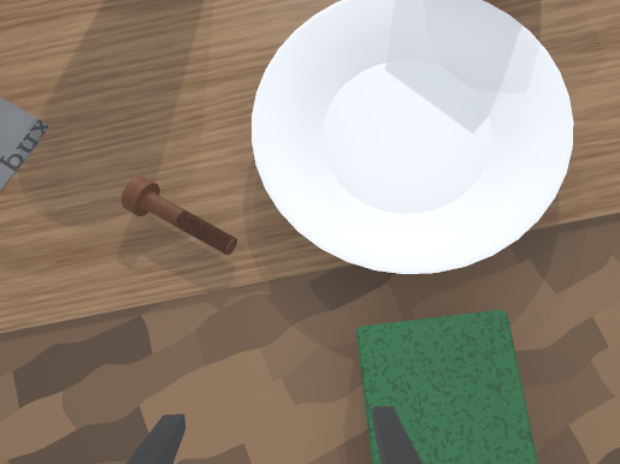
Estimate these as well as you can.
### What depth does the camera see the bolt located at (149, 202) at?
0.274 m.

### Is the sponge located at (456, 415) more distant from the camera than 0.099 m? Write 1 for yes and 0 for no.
1

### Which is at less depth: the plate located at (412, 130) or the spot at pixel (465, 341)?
The spot at pixel (465, 341).

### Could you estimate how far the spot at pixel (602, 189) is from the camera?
0.267 m.

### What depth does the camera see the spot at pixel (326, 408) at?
0.253 m.

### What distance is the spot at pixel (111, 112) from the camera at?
0.307 m.

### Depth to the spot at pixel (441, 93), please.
0.286 m.

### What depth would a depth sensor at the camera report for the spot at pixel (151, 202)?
0.274 m.

